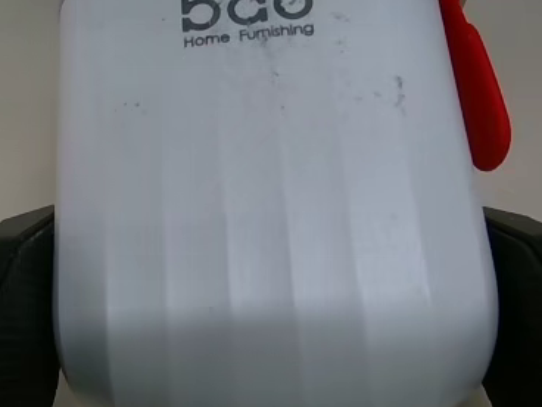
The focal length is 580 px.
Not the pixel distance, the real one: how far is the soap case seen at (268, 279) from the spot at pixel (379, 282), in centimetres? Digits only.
1.3

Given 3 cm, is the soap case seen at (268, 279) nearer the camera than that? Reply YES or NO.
NO

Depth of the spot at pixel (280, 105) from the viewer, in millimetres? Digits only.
76

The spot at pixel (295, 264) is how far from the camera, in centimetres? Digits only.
7.0

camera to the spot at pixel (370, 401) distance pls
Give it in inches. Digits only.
2.8

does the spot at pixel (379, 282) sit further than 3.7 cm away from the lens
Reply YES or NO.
YES

